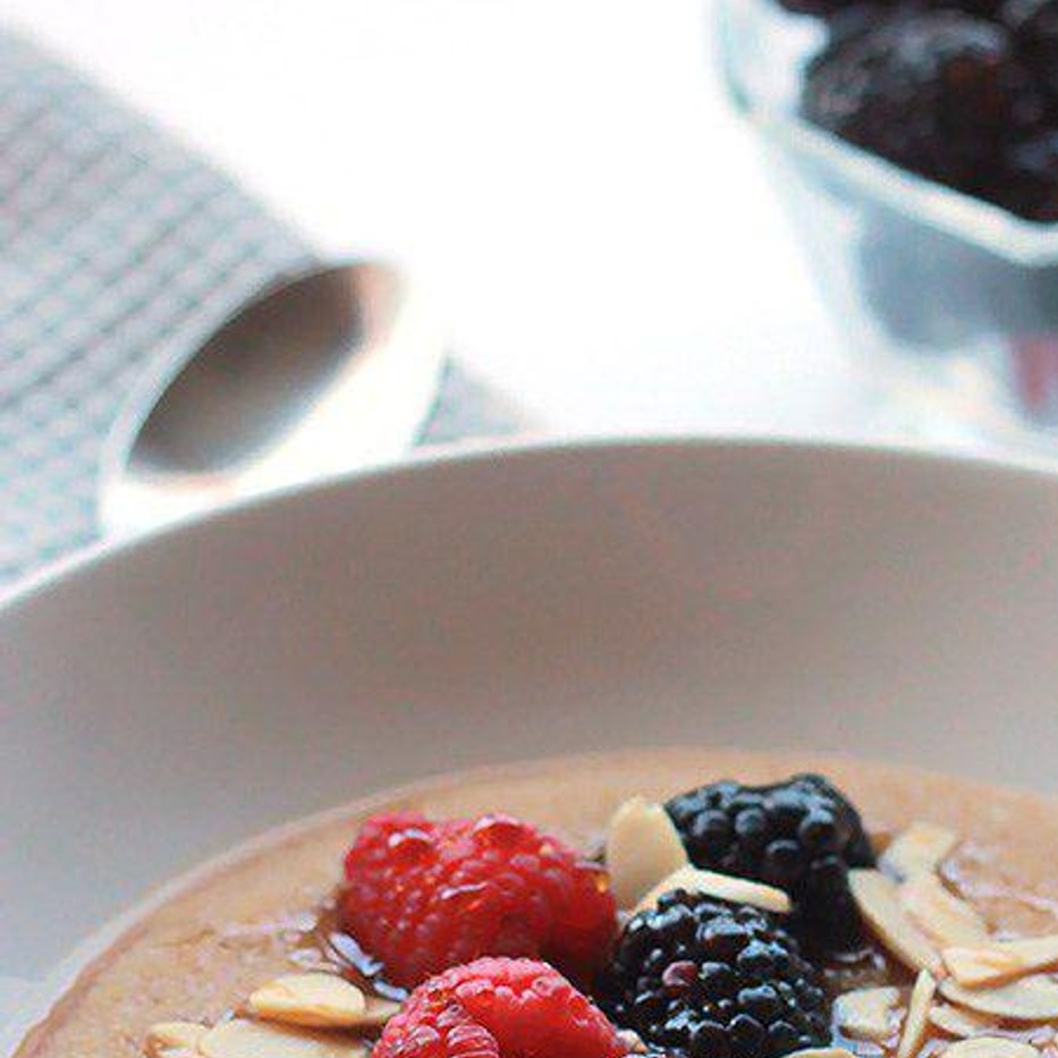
Question: I'm curious how long the red raspberry at column 473, row 895 is.
(a) 0.041 metres (b) 0.023 metres (c) 0.071 metres
Answer: b

Question: Looking at this photo, what's the depth of the red raspberry at column 473, row 895?
(a) 0.685 metres (b) 0.079 metres (c) 0.334 metres (d) 0.162 metres
Answer: c

